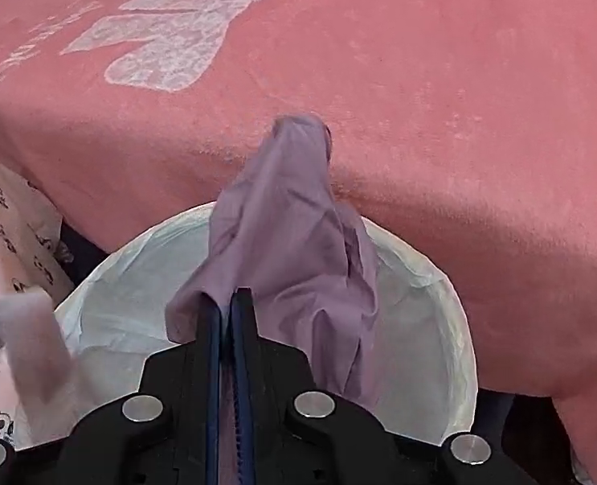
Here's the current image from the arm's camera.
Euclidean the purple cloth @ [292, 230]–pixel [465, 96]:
22.3 cm
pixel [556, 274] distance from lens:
26.0 cm
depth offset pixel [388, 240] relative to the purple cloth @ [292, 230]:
13.4 cm
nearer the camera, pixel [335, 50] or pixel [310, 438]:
Pixel [310, 438]
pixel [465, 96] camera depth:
31.3 cm
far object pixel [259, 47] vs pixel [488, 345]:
Pixel [259, 47]
